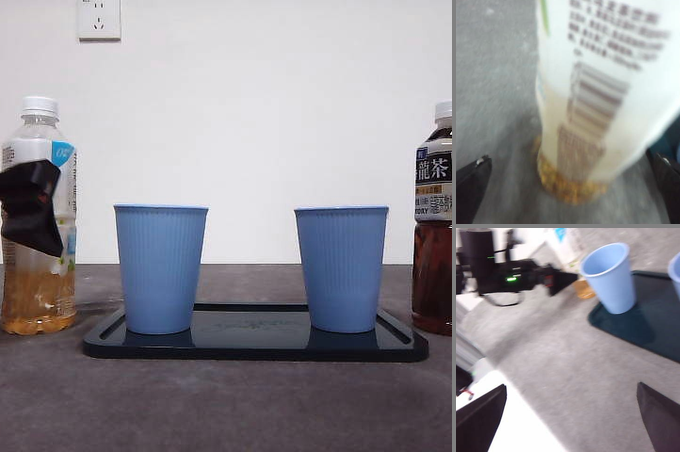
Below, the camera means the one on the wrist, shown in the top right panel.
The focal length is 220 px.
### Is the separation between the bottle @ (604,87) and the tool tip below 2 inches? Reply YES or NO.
NO

